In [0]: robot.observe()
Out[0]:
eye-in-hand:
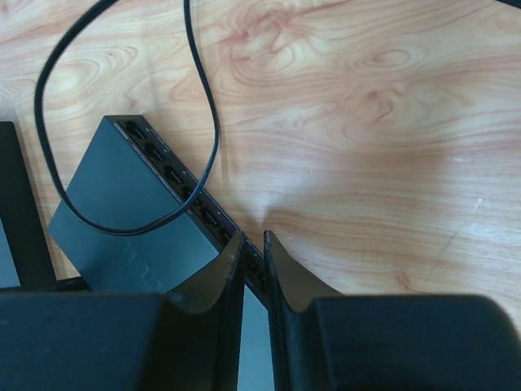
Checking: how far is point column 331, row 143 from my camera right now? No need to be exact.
14 centimeters

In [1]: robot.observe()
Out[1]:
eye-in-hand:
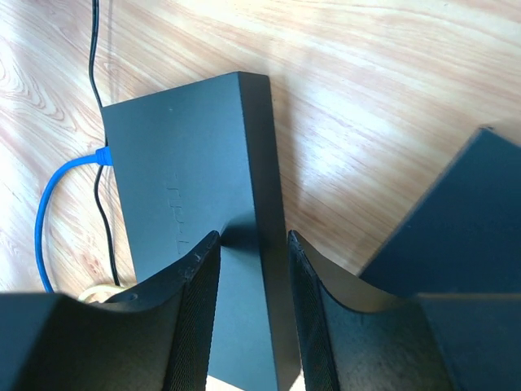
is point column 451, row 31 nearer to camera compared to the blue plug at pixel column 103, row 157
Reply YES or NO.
YES

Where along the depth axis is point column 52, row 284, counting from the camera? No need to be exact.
34 centimeters

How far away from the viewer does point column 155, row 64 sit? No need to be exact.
18 centimeters

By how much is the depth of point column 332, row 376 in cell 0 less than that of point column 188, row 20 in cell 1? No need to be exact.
13 centimeters

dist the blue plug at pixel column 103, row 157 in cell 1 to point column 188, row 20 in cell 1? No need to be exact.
10 centimeters

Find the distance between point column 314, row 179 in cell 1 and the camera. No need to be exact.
15 centimeters

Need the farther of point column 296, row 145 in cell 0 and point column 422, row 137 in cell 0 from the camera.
point column 296, row 145 in cell 0

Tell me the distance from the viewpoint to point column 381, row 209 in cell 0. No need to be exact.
13 centimeters

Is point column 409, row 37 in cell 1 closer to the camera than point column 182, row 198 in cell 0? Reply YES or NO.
YES

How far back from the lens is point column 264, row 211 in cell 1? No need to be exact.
14 centimeters

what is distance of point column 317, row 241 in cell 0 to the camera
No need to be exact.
15 centimeters

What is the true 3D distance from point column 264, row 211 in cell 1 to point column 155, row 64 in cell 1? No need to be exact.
11 centimeters

